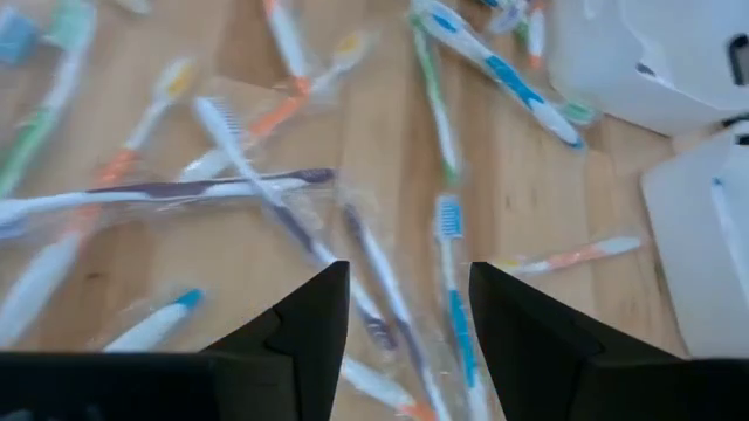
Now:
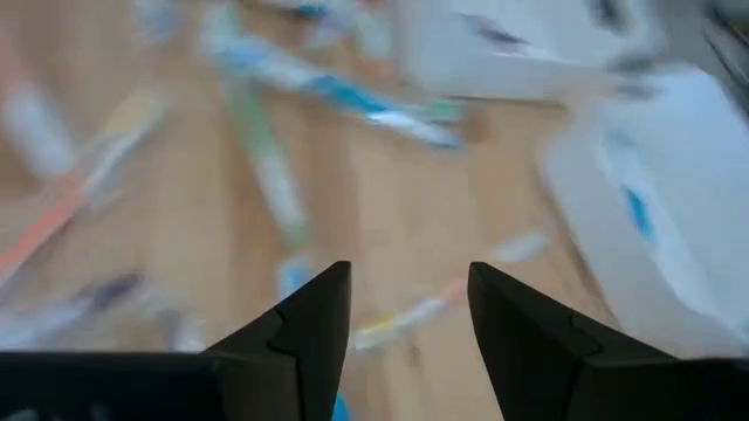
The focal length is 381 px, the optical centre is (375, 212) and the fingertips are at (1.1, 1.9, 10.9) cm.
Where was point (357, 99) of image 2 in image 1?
[515, 83]
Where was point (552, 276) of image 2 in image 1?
[636, 275]
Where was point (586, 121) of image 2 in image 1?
[701, 152]
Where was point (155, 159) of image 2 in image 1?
[359, 84]
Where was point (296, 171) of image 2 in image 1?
[458, 126]
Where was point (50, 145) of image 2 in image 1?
[295, 50]
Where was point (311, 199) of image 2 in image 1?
[466, 152]
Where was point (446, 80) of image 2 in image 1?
[585, 89]
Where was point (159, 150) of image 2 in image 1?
[363, 78]
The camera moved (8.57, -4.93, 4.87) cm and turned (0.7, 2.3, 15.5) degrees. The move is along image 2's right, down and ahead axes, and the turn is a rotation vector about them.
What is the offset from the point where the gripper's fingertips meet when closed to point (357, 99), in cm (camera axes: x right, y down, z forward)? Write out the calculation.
Match in image 1: (515, 83)
Lens distortion: small
Corrected for the turn = (515, 83) rotated by (-0.7, -2.3, -15.5) degrees = (459, 60)
Parallax in x = 459 - 357 = 102 px
Pixels from centre = 459 - 375 = 84 px
Depth = (focal length * move right - pixels from centre * move ahead) / parallax = (381 * 8.57 - 84 * 4.87) / 102 = (3265.17 - 409.08) / 102 = 2856.09 / 102 = 28.0 cm
Right of the camera = (x - centre x) * depth / focal length = (357 - 375) * 28.0 / 381 = -1.3 cm
Down from the camera = (y - centre y) * depth / focal length = (99 - 212) * 28.0 / 381 = -8.3 cm
Offset = (right, down, depth) - fingertips = (-1.3, -8.3, 28.0) - (1.1, 1.9, 10.9) = (-2.4, -10.2, 17.1) cm
Between the fingers? no
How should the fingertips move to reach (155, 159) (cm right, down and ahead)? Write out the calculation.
Match in image 1: (359, 84)
Lens distortion: small
Corrected for the turn = (359, 84) rotated by (-0.7, -2.3, -15.5) degrees = (311, 100)
Parallax in x = 311 - 155 = 156 px
Pixels from centre = 311 - 375 = -64 px
Depth = (focal length * move right - pixels from centre * move ahead) / parallax = (381 * 8.57 - (-64) * 4.87) / 156 = (3265.17 - (-311.68)) / 156 = 3576.85 / 156 = 22.9 cm
Right of the camera: about -13.4 cm
Down from the camera: about -3.2 cm
Offset = (right, down, depth) - fingertips = (-13.4, -3.2, 22.9) - (1.1, 1.9, 10.9) = (-14.5, -5.1, 12.0) cm
Between the fingers? no
